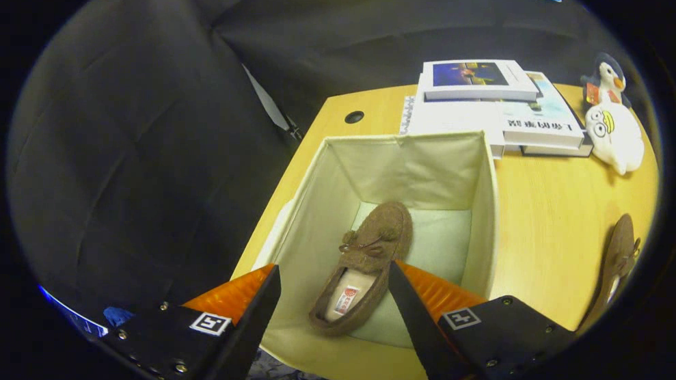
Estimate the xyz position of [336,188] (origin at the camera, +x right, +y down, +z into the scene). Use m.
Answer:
(-0.002, -0.001, 0.294)

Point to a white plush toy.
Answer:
(613,136)

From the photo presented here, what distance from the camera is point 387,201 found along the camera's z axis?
347 millimetres

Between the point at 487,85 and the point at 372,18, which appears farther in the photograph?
the point at 372,18

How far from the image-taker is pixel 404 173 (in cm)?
28.1

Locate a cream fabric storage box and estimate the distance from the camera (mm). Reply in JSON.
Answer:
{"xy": [483, 198], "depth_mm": 195}

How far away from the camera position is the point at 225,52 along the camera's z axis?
2.042 ft

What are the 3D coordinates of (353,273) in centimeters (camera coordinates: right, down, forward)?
(2.2, 13.4, 29.2)

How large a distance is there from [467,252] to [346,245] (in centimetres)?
17.1

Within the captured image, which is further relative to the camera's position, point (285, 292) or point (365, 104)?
point (365, 104)

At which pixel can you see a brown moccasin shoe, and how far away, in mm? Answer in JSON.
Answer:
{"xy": [368, 253], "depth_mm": 280}

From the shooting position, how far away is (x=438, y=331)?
66mm

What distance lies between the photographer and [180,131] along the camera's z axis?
22.87 inches

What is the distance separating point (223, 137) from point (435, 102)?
0.70 m

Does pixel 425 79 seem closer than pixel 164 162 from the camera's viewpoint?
Yes

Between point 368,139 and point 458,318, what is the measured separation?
224 millimetres

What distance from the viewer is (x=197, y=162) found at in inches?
25.96

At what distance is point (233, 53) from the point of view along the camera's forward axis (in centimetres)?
65.0

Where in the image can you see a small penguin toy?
(605, 81)

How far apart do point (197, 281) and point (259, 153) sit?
0.66 metres

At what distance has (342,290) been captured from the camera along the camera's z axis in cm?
28.5
